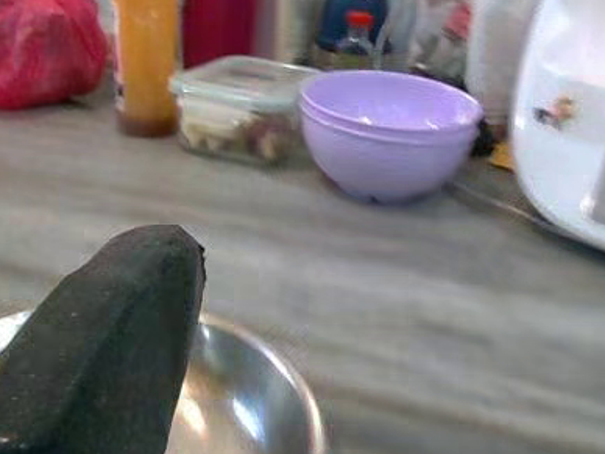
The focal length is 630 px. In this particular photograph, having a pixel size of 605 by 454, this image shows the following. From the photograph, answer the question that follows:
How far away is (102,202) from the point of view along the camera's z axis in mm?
448

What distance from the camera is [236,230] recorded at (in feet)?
1.41

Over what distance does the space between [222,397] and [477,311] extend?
0.573 ft

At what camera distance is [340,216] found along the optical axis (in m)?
0.46

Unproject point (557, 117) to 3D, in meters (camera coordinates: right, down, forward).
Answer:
(0.189, -0.081, 0.457)

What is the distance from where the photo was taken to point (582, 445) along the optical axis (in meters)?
0.26

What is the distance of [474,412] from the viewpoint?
0.28 m

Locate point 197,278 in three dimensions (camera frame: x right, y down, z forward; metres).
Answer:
(-0.016, 0.008, 0.101)

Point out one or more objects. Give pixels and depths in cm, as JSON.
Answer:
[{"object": "steel dish", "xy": [228, 453], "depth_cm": 22.6}]

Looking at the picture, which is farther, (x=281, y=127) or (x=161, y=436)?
(x=281, y=127)

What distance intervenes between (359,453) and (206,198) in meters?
0.26

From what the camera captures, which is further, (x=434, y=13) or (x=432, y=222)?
(x=434, y=13)

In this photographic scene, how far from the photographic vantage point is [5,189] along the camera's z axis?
17.80 inches

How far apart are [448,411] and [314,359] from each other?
0.07m

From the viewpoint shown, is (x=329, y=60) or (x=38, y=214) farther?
(x=329, y=60)

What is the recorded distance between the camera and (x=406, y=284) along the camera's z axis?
0.38 m

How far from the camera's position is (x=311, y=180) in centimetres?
52.1

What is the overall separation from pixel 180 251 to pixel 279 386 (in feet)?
0.51
